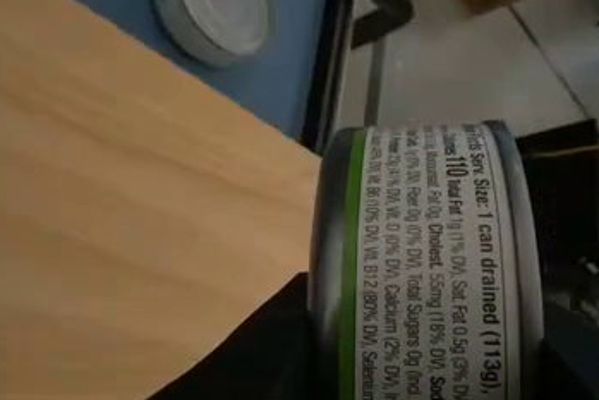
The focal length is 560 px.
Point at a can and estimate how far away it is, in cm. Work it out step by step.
Position in the image: (426, 287)
Opposite edges: (311, 313), (541, 311)
Size in pixels = sqrt((541 - 311)^2 + (313 - 311)^2) = 230 px
True size: about 3.3 cm
Distance = focal length * true size / size in pixels = 560 * 3.3 / 230 = 8.0 cm
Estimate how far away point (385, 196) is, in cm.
9.0
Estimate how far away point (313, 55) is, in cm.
48.7
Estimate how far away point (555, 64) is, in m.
3.574
